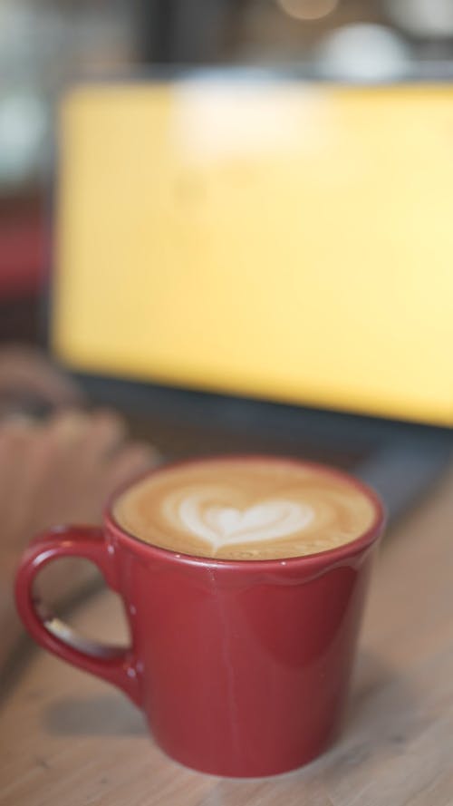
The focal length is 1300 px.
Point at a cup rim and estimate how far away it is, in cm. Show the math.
Position in the image: (250, 565)
Edges: (103, 519), (383, 524)
Span in the image = sqrt((383 - 103)**2 + (524 - 519)**2) = 280 px
Real span ~ 8.9 cm
Distance = focal length * real span / span in the image = 1300 * 8.9 / 280 = 41.3 cm
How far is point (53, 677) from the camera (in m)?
0.488
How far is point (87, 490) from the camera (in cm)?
59.2
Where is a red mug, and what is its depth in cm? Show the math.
Position in the image: (219, 642)
Edges: (15, 590), (350, 674)
Span in the image = sqrt((350 - 15)**2 + (674 - 590)**2) = 345 px
Real span ~ 11.2 cm
Distance = focal length * real span / span in the image = 1300 * 11.2 / 345 = 42.2 cm
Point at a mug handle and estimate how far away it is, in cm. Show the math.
Position in the image: (61, 631)
Edges: (44, 533), (135, 704)
Span in the image = sqrt((135 - 44)**2 + (704 - 533)**2) = 194 px
Real span ~ 6.6 cm
Distance = focal length * real span / span in the image = 1300 * 6.6 / 194 = 44.2 cm
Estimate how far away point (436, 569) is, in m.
0.566
